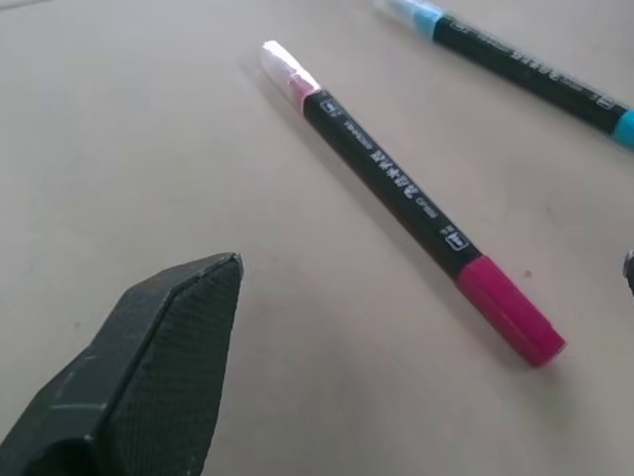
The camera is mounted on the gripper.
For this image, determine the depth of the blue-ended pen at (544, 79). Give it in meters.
~0.203m

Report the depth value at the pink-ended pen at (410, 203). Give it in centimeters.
~15.5cm

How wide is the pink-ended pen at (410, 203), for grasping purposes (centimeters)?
~1.0cm

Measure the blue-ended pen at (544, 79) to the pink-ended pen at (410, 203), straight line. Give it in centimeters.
~8.6cm

